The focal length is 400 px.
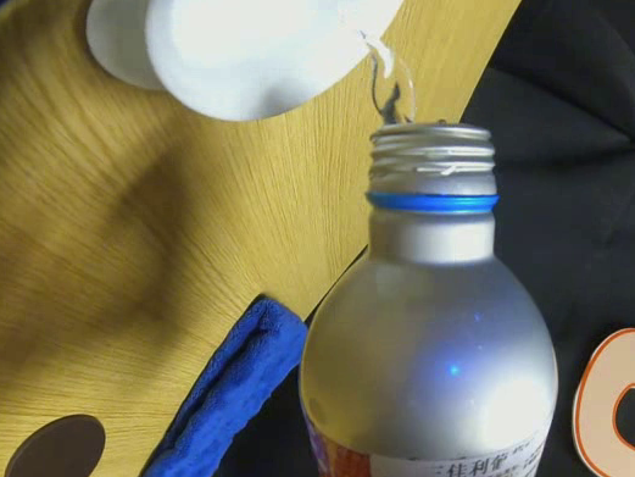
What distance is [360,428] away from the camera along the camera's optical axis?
0.069 m

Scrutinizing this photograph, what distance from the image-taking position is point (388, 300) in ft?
0.245

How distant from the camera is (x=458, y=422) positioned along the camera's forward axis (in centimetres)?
6.1

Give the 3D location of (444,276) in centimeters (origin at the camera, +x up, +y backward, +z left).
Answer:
(-0.8, -7.4, -2.5)

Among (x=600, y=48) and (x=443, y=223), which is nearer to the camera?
(x=443, y=223)

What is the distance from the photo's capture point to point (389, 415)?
0.215 ft

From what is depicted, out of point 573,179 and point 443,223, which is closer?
point 443,223

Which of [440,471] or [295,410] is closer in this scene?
[440,471]

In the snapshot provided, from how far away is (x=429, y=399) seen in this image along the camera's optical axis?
0.208 feet

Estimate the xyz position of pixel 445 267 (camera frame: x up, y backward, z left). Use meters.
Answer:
(-0.006, -0.075, -0.025)

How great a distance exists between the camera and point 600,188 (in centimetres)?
59.0

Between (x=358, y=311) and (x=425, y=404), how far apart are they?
25 millimetres

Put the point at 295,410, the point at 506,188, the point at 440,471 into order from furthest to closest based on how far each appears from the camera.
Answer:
the point at 506,188 > the point at 295,410 > the point at 440,471

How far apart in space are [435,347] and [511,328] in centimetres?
1.7

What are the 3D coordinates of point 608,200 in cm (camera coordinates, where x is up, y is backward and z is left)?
(11.0, -57.3, -51.6)

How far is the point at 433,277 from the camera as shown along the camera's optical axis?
7.4 centimetres

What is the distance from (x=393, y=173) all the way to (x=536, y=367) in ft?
0.180

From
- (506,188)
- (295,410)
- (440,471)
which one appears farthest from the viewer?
(506,188)

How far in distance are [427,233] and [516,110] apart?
2.603 ft

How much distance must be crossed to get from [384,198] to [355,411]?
0.049 meters

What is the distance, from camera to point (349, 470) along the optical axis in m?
0.073

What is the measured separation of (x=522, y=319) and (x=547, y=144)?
757 mm

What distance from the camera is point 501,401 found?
6.2 cm
